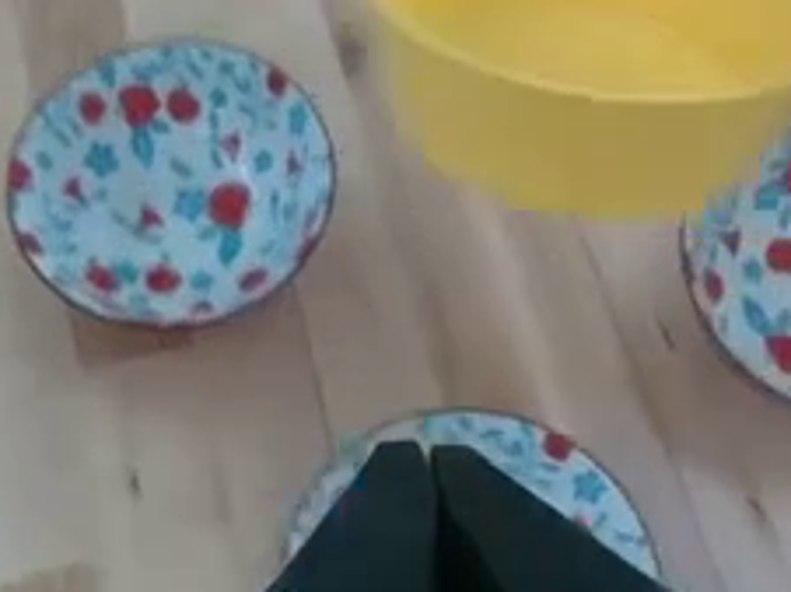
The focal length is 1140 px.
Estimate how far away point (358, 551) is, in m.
0.081
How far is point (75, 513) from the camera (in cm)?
42.4
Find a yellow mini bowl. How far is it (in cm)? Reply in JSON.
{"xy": [617, 1], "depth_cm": 31.2}
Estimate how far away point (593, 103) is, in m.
0.237
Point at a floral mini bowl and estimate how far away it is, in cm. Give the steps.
Pixel: (176, 152)
Edges: (8, 183), (334, 183)
Span in pixels = 334 − 8 = 326 px
Actual span ≈ 12.1 cm
Depth = focal length × actual span / span in pixels = 1140 × 12.1 / 326 = 42.3 cm
